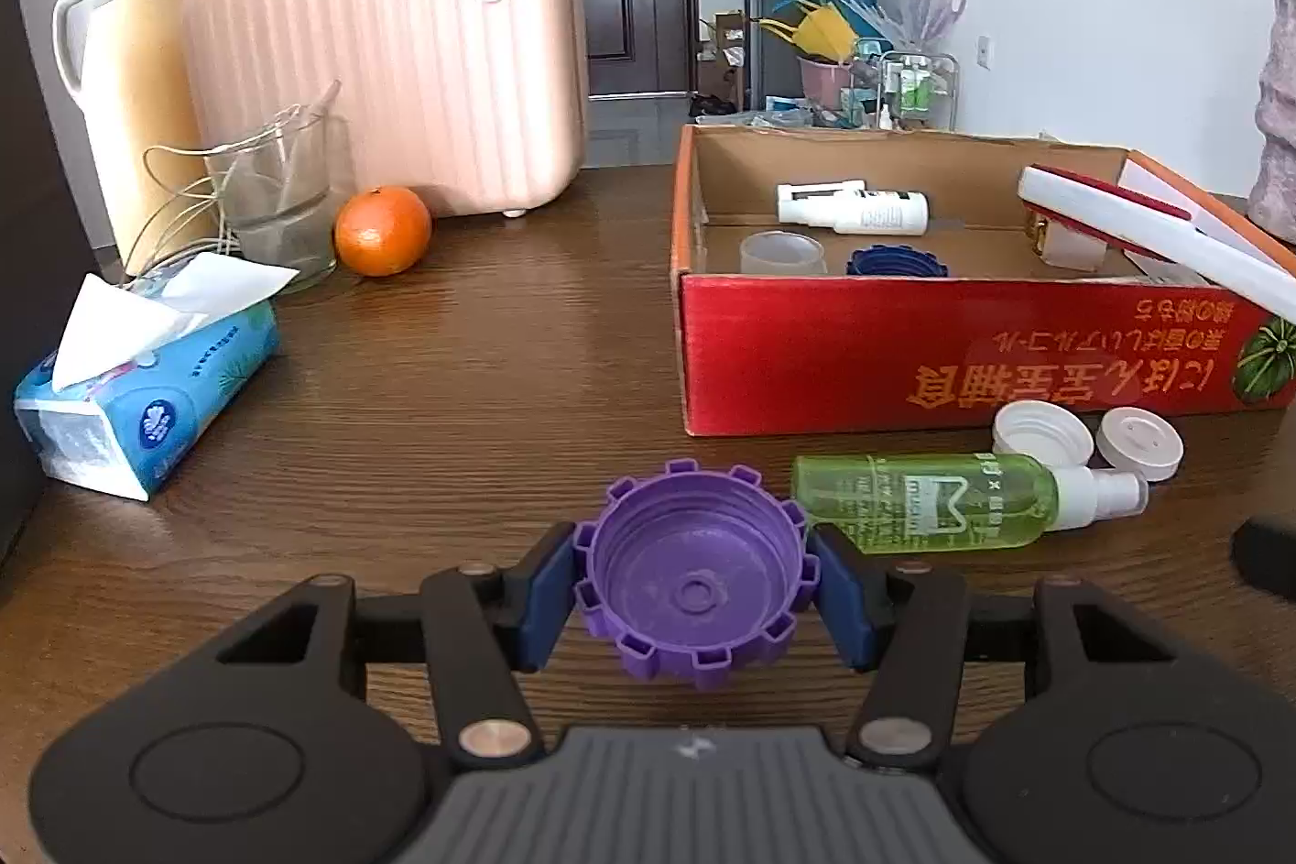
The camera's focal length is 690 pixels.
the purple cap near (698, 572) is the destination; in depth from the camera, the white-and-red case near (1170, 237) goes closer
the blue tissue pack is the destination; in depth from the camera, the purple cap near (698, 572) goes farther
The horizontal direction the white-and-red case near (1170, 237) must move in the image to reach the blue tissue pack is left.
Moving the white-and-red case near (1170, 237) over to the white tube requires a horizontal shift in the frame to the left.
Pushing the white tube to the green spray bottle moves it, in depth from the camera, closer
